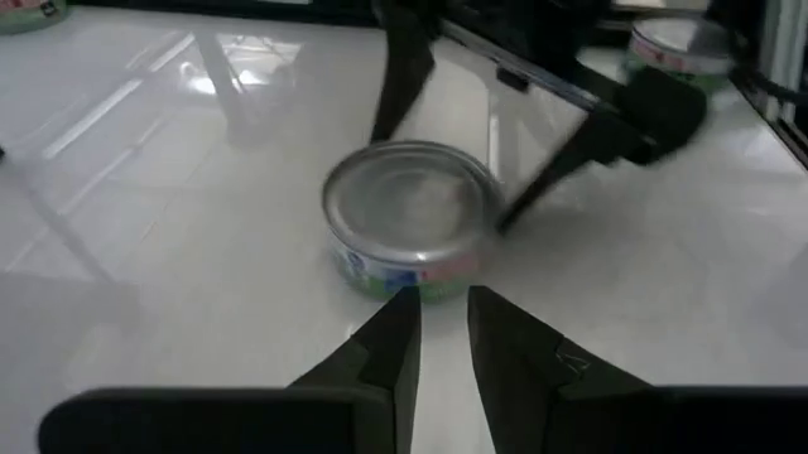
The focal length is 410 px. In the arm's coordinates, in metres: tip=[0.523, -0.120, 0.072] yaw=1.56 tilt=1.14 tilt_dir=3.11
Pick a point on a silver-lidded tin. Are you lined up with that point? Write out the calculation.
Silver-lidded tin: at (410, 193)
Spot straight below the gripper: (423, 409)
Offset right in the picture ~ -0.007 m
Offset up in the picture ~ 0.090 m
Picture right, in the arm's axes = (cos(yaw), sin(yaw)) = (cos(1.56), sin(1.56)) = (0.011, 1.000)
Picture up, in the arm's axes = (-sin(yaw), cos(yaw)) = (-1.000, 0.011)
Move = offset right * picture right + offset up * picture up = -0.007 * (0.011, 1.000) + 0.090 * (-1.000, 0.011) = (-0.090, -0.006) m
Target = tip + move = (0.523, -0.120) + (-0.090, -0.006) = (0.433, -0.126) m
Length of the move = sqrt((-0.090)**2 + (-0.006)**2) = 0.090 m
Lined up (within 0.02 m)? 0.090 >= 0.02, so no
